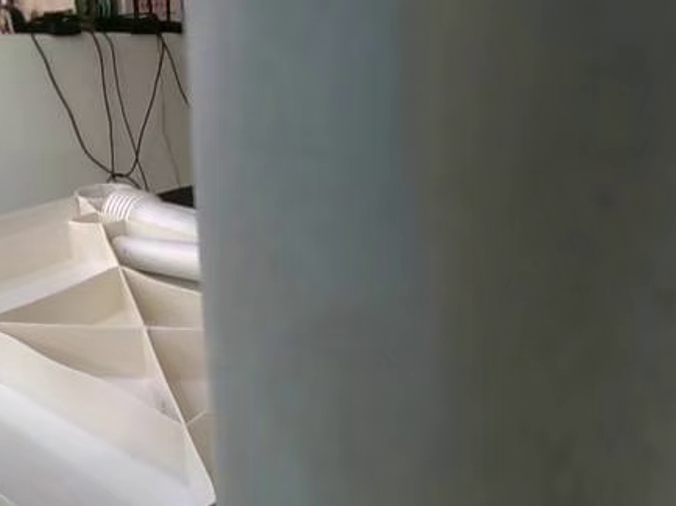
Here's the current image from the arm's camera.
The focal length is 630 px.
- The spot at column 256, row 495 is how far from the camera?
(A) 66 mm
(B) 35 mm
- A
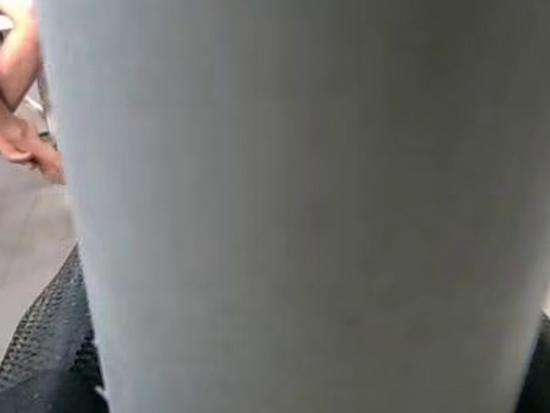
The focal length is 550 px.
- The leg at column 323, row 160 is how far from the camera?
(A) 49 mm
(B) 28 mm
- A
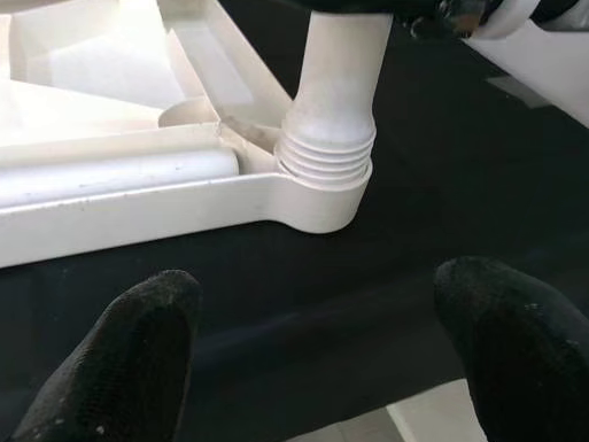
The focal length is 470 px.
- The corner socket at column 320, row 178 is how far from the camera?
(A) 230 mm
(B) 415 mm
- A
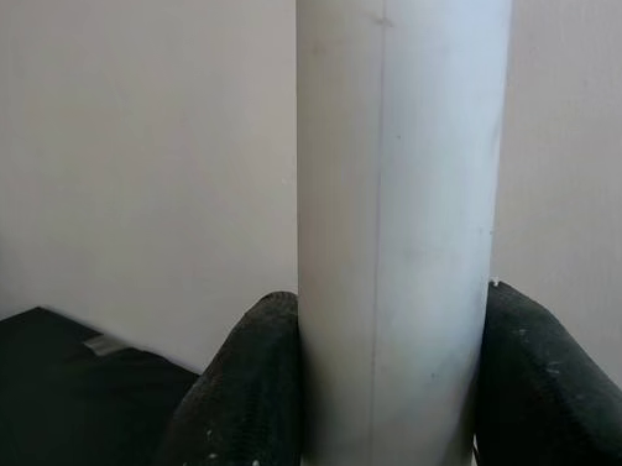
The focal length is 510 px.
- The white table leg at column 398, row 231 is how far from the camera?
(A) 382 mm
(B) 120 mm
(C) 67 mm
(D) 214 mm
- C
